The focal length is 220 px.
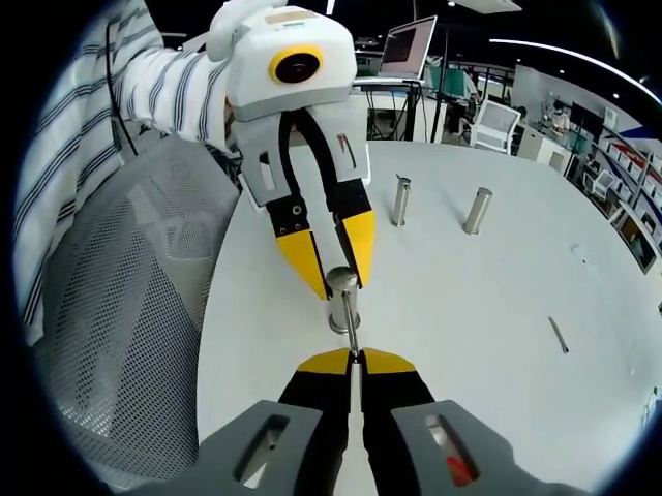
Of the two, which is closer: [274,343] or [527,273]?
[274,343]

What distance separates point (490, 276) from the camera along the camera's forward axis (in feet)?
0.70

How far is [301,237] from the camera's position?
124mm

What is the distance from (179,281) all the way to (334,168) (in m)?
0.21

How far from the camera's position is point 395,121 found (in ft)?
6.67

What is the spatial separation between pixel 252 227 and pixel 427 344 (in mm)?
245

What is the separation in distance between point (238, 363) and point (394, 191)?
1.012ft

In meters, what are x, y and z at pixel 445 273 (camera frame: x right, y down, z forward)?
(0.106, 0.022, 0.217)

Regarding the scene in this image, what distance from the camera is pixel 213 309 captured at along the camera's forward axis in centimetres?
18.5

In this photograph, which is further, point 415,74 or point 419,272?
point 415,74

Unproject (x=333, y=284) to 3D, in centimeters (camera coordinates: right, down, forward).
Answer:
(-0.7, 1.9, 13.2)

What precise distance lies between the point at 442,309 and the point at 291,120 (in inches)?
8.05

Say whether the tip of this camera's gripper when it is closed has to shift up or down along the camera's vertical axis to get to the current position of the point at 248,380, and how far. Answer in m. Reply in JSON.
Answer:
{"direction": "down", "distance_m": 0.040}

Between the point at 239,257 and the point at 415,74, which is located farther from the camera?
the point at 415,74

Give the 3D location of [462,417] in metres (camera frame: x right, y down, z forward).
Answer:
(0.035, 0.049, 0.044)

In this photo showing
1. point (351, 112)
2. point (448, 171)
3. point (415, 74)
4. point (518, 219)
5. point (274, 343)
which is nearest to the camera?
point (351, 112)

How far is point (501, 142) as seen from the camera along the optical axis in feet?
5.23

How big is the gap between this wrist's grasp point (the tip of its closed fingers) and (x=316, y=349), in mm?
50

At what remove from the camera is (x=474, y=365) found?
0.479 ft

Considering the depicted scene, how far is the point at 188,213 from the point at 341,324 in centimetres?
24.5

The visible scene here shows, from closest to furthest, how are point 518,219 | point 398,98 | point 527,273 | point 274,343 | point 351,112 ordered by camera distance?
point 351,112 → point 274,343 → point 527,273 → point 518,219 → point 398,98

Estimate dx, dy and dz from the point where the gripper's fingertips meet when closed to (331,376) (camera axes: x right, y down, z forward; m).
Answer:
(-0.010, -0.011, -0.046)

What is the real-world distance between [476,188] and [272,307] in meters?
0.40

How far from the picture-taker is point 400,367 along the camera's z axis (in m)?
0.09

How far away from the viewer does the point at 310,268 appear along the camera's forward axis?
128 millimetres

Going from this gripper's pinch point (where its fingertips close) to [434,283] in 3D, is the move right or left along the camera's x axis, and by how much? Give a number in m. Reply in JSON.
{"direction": "right", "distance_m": 0.086}

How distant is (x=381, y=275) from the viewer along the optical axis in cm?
21.7
